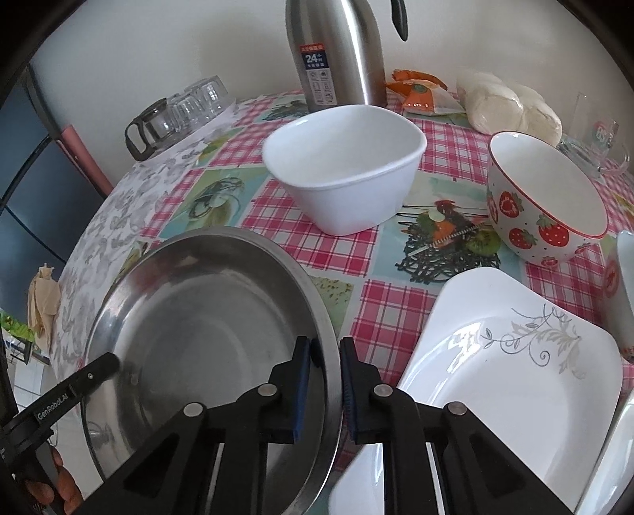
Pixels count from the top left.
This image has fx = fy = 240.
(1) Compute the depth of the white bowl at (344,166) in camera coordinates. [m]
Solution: About 0.214 m
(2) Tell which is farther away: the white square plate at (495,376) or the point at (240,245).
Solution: The point at (240,245)
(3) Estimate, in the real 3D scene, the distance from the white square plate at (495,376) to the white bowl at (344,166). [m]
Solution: About 0.210 m
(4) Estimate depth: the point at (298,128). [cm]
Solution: About 17.7 cm
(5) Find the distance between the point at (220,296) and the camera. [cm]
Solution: About 17.3 cm
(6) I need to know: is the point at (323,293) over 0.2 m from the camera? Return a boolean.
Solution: False
